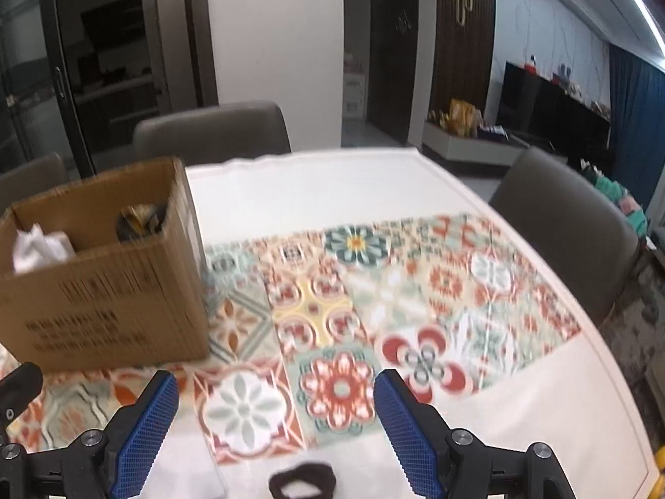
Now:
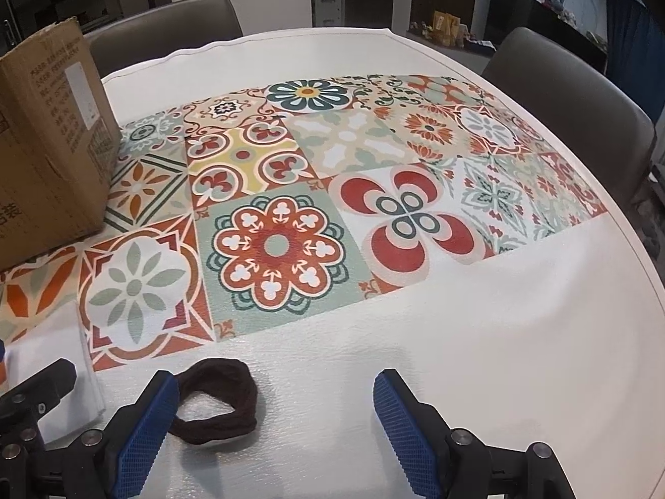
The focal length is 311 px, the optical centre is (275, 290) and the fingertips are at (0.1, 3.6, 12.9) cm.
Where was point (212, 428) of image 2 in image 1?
out of view
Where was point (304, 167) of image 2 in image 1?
[358, 325]
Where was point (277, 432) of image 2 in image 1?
out of view
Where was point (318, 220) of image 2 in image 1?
[367, 372]
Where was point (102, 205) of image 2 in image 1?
[206, 336]
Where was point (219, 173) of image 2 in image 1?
[298, 325]
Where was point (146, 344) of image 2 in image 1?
[258, 450]
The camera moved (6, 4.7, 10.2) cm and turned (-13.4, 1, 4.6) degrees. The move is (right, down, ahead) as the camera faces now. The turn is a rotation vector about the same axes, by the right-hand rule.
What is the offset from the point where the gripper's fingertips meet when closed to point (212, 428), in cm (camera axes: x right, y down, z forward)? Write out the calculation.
Match in image 1: out of view, so can't triangulate
Depth by eye ≈ 12.0 cm
Right of the camera ≈ -2.6 cm
Down from the camera ≈ 5.8 cm
From the fingertips = (right, down, depth) − fingertips = (-2.6, 5.8, 12.0) − (0.1, 3.6, 12.9) = (-2.7, 2.2, -0.9) cm
Would closing now pinch that exact spot? no
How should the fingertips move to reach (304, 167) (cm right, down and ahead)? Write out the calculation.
Match in image 1: (358, 325)
Lens distortion: too large to triangulate
Depth by eye ≈ 21.8 cm
Right of the camera ≈ 2.2 cm
Down from the camera ≈ -9.1 cm
From the fingertips = (right, down, depth) − fingertips = (2.2, -9.1, 21.8) − (0.1, 3.6, 12.9) = (2.1, -12.7, 8.9) cm
Would closing now pinch that exact spot? no
